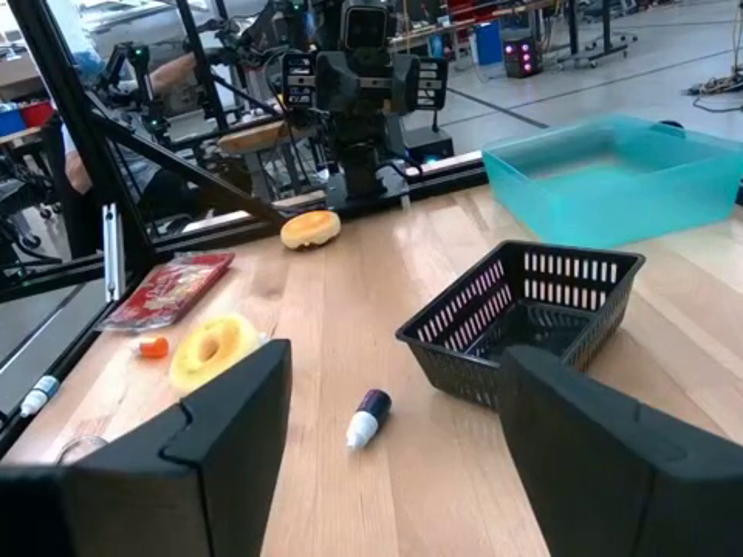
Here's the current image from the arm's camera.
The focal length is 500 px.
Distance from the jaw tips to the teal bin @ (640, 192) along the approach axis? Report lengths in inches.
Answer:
13.4
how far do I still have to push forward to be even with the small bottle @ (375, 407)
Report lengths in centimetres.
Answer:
19.0
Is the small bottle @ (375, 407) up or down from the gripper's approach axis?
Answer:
down
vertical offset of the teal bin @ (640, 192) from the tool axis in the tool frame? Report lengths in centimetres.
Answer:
down 3.1
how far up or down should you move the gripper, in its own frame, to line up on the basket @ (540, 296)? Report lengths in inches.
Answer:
down 4.2
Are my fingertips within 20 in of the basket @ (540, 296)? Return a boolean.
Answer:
True
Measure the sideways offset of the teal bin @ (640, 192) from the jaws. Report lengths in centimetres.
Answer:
right 24.3
